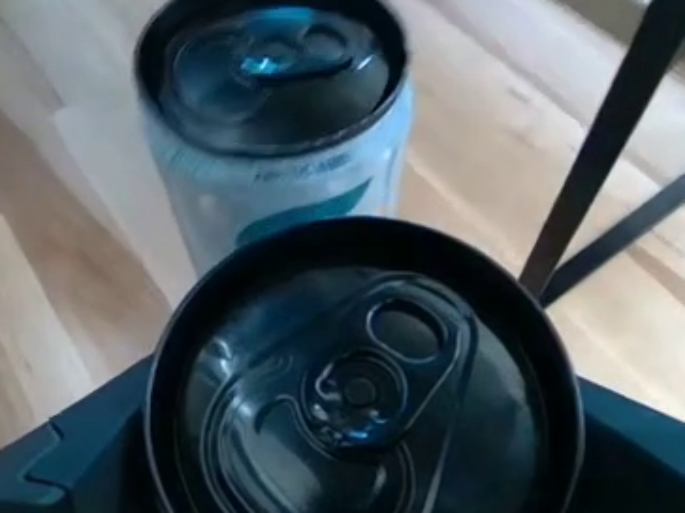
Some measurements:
**how far r the fingers from the dark-topped canned beverage located at (362,395)
[A] 0.12 meters [B] 0.06 meters [C] 0.03 meters**
C

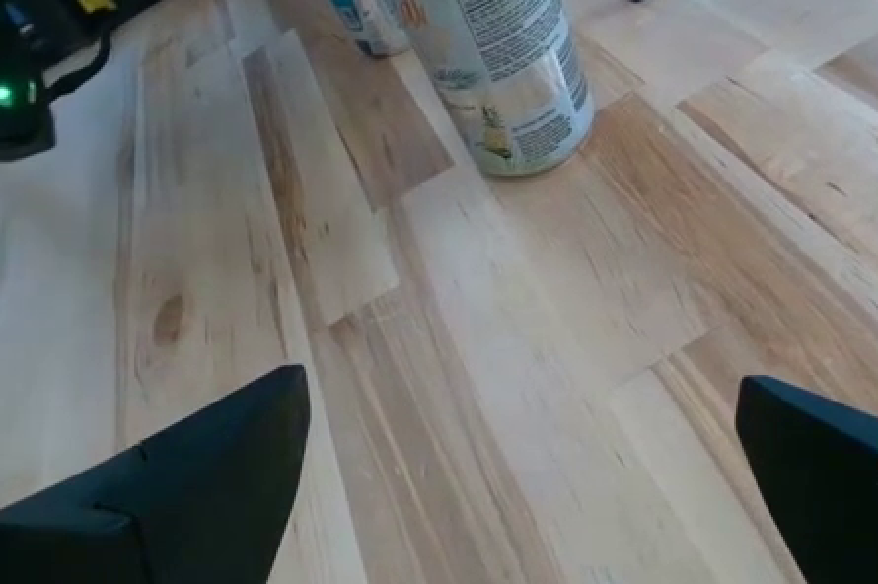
**how far r the fingers from the white can located at (496,32)
[A] 0.07 meters [B] 0.15 meters [C] 0.03 meters [D] 0.32 meters**
B

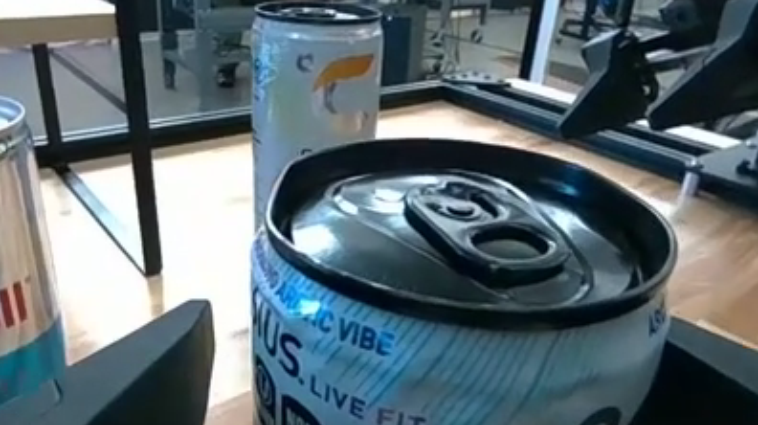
**how far r the fingers from the Arctic Vibe can located at (460,374)
[A] 0.04 meters [B] 0.09 meters**
A

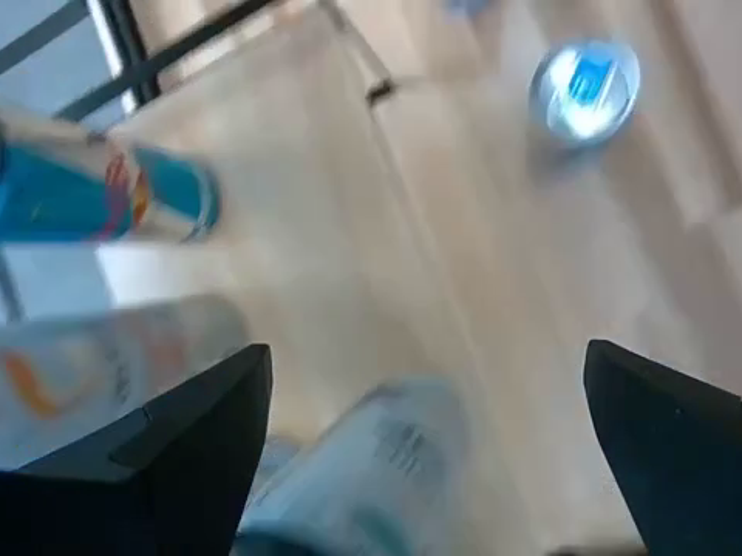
**how far r the fingers from the blue can located at (37,176)
[A] 0.06 meters [B] 0.08 meters [C] 0.16 meters [D] 0.11 meters**
C

